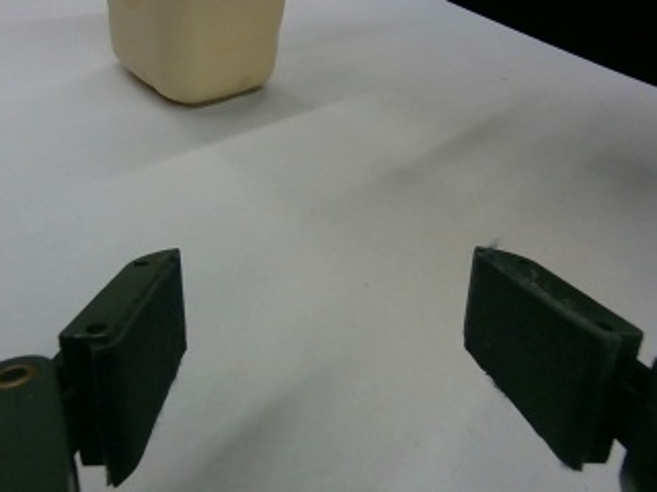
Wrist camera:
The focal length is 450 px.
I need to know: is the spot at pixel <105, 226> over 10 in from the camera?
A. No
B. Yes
A
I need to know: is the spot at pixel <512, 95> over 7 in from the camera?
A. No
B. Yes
B
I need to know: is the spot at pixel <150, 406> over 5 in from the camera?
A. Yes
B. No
B
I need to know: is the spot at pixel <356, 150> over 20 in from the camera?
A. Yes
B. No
B
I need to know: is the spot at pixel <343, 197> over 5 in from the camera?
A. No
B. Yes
B
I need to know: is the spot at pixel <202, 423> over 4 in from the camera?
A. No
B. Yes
B
